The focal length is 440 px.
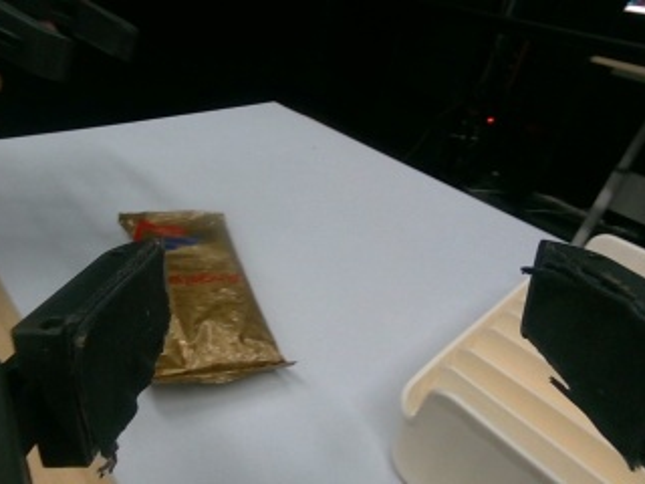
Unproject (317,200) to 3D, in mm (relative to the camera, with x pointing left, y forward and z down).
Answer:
(6, 499, -47)

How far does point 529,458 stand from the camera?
0.550 ft

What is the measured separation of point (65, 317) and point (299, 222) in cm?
39.5

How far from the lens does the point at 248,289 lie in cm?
32.5

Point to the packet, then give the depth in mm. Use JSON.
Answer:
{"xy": [204, 297], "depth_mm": 301}

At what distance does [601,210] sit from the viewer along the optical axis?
157.6cm

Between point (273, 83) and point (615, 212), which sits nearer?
point (273, 83)

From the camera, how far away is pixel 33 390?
61 millimetres

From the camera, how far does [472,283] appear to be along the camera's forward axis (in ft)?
1.357

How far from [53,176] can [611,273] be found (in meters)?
0.508

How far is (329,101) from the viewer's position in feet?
5.578

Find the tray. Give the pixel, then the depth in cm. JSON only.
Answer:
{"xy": [490, 394], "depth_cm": 23.6}

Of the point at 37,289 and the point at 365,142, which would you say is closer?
the point at 37,289

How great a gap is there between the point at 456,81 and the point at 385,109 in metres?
0.257

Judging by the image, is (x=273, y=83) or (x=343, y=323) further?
(x=273, y=83)

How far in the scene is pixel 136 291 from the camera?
77mm

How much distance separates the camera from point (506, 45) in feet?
6.185

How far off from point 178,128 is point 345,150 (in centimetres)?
24.0

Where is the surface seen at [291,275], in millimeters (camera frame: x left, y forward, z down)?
(28, 381, 29)
